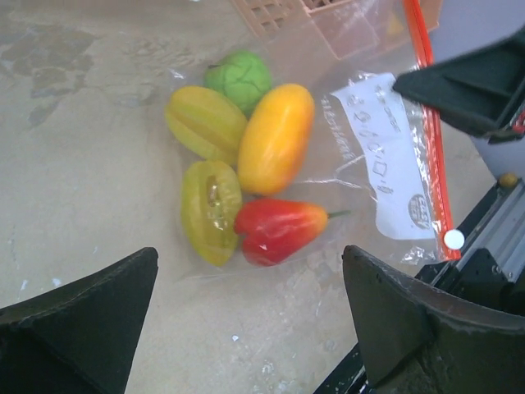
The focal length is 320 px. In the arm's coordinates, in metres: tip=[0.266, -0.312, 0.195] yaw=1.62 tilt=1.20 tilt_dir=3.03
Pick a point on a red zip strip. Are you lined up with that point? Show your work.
Red zip strip: pixel (427, 124)
Going straight down, the gripper lands at: (182, 283)
Offset right in the image ~ 0.153 m
Offset up in the image ~ 0.115 m
Image right, in the arm's axes = (cos(yaw), sin(yaw)) = (cos(1.62), sin(1.62)) = (-0.049, 0.999)
Image up, in the arm's axes = (-sin(yaw), cos(yaw)) = (-0.999, -0.049)
Move = offset right * image right + offset up * image up = 0.153 * (-0.049, 0.999) + 0.115 * (-0.999, -0.049) = (-0.122, 0.147) m
Goal = tip + move = (0.266, -0.312) + (-0.122, 0.147) = (0.144, -0.165) m
Distance to move = sqrt((-0.122)**2 + 0.147**2) = 0.191 m
Lined up (within 0.02 m)? 0.191 >= 0.02, so no
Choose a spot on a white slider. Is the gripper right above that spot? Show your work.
White slider: pixel (452, 239)
Going straight down, the gripper lands at: (182, 283)
Offset right in the image ~ 0.181 m
Offset up in the image ~ 0.028 m
Image right, in the arm's axes = (cos(yaw), sin(yaw)) = (cos(1.62), sin(1.62)) = (-0.049, 0.999)
Image up, in the arm's axes = (-sin(yaw), cos(yaw)) = (-0.999, -0.049)
Move = offset right * image right + offset up * image up = 0.181 * (-0.049, 0.999) + 0.028 * (-0.999, -0.049) = (-0.037, 0.179) m
Goal = tip + move = (0.266, -0.312) + (-0.037, 0.179) = (0.229, -0.133) m
Distance to move = sqrt((-0.037)**2 + 0.179**2) = 0.183 m
Lined up (within 0.02 m)? 0.183 >= 0.02, so no
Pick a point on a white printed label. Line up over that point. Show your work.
White printed label: pixel (386, 163)
Going straight down, the gripper lands at: (182, 283)
Offset right in the image ~ 0.117 m
Offset up in the image ~ 0.079 m
Image right, in the arm's axes = (cos(yaw), sin(yaw)) = (cos(1.62), sin(1.62)) = (-0.049, 0.999)
Image up, in the arm's axes = (-sin(yaw), cos(yaw)) = (-0.999, -0.049)
Move = offset right * image right + offset up * image up = 0.117 * (-0.049, 0.999) + 0.079 * (-0.999, -0.049) = (-0.085, 0.113) m
Goal = tip + move = (0.266, -0.312) + (-0.085, 0.113) = (0.181, -0.199) m
Distance to move = sqrt((-0.085)**2 + 0.113**2) = 0.141 m
Lined up before the move (within 0.02 m)? 0.141 >= 0.02, so no
